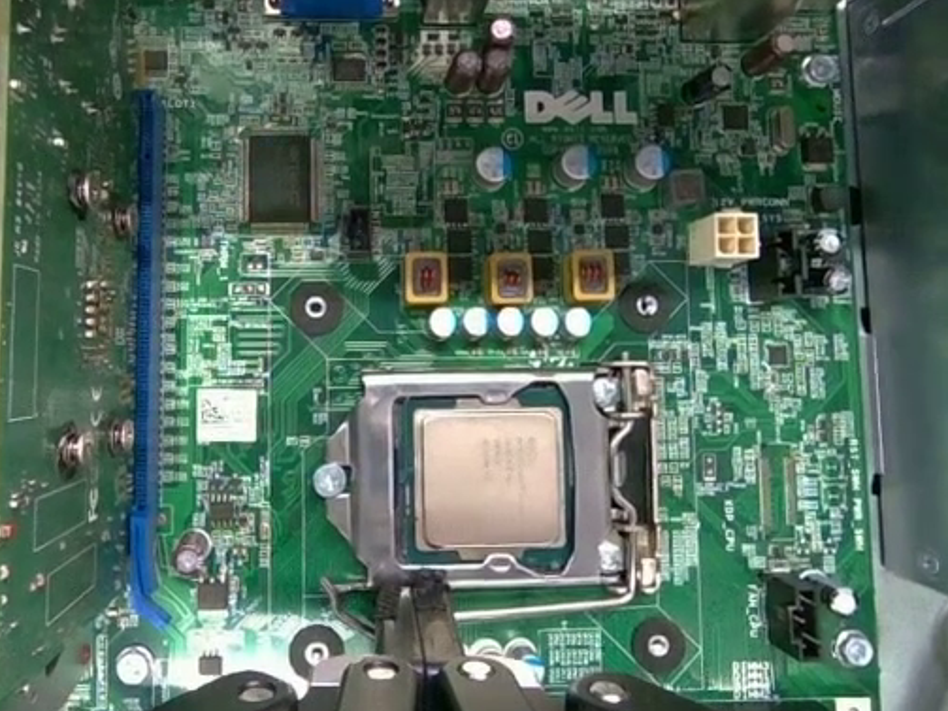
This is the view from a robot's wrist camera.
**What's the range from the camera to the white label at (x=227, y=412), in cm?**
Approx. 16.4 centimetres

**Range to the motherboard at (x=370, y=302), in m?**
Approx. 0.169 metres

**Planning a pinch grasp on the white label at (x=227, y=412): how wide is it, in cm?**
Approx. 1.3 centimetres

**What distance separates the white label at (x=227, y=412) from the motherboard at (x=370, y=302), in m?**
Approx. 0.040 metres

